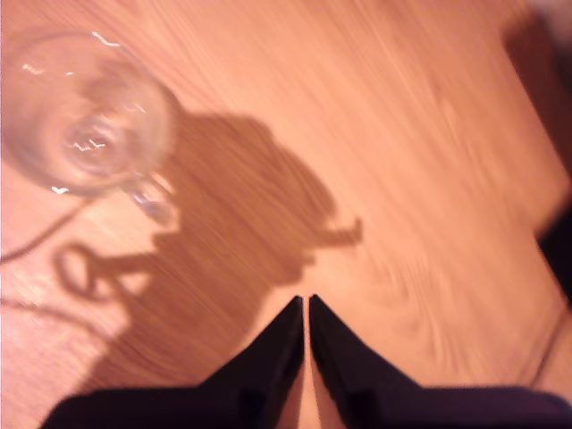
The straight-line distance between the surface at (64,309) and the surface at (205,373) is 10 centimetres.
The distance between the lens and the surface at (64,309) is 25 centimetres.
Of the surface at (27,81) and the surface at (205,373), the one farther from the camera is the surface at (205,373).
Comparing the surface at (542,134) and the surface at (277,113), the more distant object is the surface at (542,134).
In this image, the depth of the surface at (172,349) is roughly 27 centimetres.
